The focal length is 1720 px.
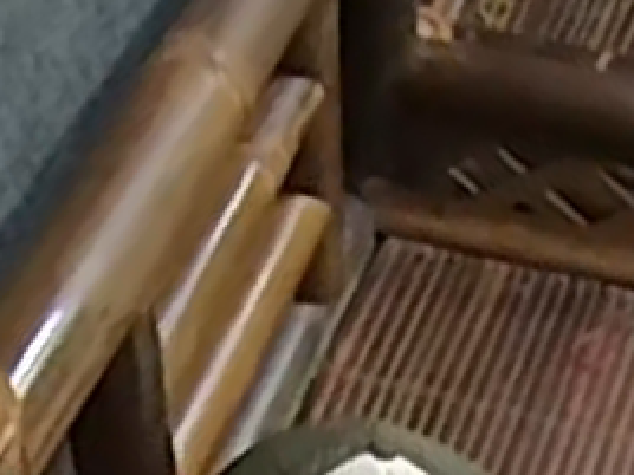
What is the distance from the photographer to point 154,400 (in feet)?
2.989

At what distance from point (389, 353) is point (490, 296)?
3.63 inches

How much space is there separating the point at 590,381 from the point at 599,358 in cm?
2.3

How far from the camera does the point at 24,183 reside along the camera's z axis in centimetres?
89.2

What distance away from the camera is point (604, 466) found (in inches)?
43.66

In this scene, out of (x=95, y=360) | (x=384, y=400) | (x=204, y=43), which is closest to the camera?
(x=95, y=360)

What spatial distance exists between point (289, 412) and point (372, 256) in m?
0.162

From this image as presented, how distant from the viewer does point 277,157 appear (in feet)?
3.378

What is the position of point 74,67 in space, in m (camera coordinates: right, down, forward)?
(-0.125, -0.089, 0.916)

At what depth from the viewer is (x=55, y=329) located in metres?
0.774

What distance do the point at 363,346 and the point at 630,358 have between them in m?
0.182

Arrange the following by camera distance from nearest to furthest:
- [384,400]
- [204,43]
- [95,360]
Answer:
[95,360] < [204,43] < [384,400]

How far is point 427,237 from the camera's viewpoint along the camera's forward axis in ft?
4.160

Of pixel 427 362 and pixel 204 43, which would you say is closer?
pixel 204 43

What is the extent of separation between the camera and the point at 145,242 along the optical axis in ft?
2.644

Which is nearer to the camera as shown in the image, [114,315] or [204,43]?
[114,315]

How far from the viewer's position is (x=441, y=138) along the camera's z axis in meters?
1.275

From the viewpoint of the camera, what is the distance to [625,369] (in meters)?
1.155

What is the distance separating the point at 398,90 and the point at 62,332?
509 mm

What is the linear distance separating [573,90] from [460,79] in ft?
0.269

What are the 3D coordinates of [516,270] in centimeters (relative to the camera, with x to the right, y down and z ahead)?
(14.3, 2.4, 123.2)

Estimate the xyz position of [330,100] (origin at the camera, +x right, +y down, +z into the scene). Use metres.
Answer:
(0.008, -0.086, 1.088)
